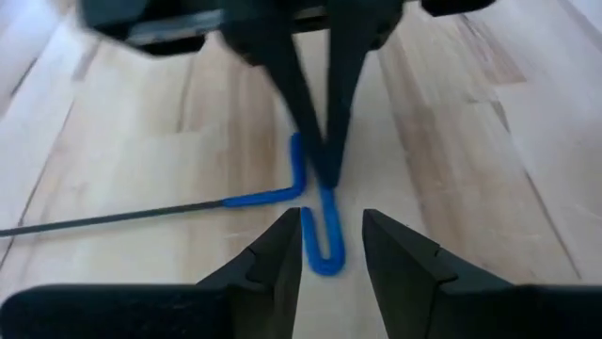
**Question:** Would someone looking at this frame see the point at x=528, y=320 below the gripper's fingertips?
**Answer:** Yes.

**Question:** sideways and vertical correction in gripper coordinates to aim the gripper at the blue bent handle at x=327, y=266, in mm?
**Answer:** Left 1 mm / down 29 mm.

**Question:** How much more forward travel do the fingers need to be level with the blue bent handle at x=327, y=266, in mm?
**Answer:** About 14 mm.

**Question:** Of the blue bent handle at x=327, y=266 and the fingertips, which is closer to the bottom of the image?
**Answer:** The blue bent handle at x=327, y=266.

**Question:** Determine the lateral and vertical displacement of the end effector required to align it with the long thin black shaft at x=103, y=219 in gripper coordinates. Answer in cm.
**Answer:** Left 11.2 cm / down 2.1 cm.

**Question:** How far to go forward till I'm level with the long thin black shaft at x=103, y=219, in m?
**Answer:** About 0.037 m.

